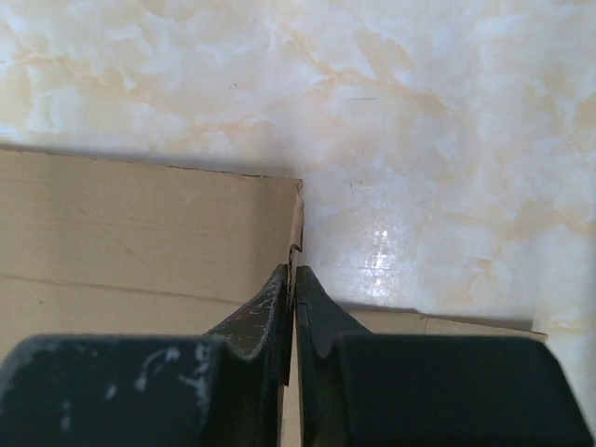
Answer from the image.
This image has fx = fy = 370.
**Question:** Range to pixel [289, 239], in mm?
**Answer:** I'd estimate 170 mm.

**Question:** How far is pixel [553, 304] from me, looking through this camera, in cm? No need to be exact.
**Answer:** 18 cm, roughly.

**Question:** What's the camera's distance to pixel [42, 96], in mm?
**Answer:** I'd estimate 159 mm.

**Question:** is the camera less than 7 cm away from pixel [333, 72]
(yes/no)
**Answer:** no

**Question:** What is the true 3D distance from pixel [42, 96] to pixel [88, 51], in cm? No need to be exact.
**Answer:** It's about 3 cm.

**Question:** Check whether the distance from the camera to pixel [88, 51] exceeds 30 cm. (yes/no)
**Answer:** no

